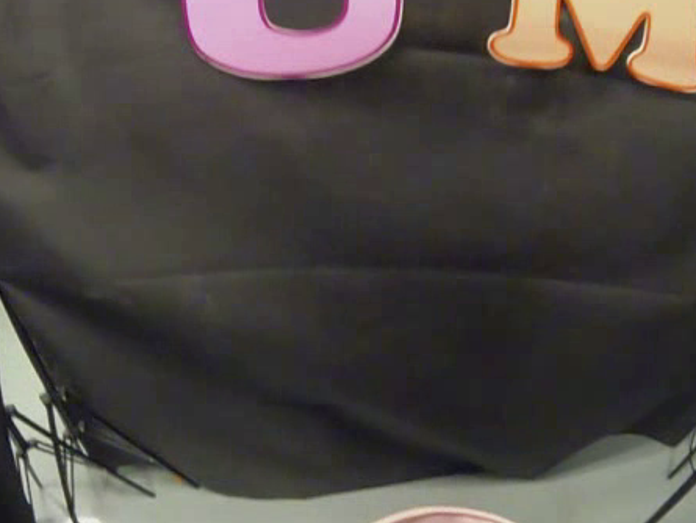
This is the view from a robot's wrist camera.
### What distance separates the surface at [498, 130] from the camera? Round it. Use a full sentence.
The surface at [498, 130] lies at roughly 59 cm from the camera.

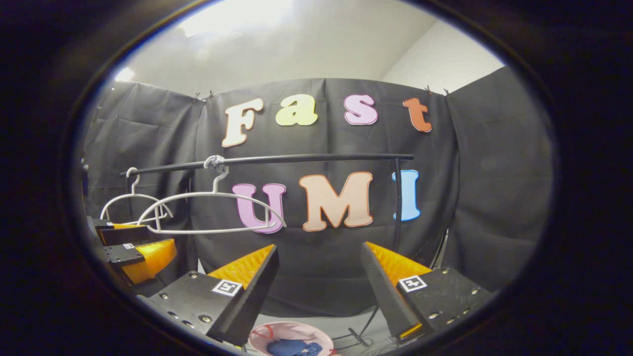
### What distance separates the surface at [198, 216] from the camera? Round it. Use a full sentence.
The surface at [198, 216] lies at roughly 76 cm from the camera.

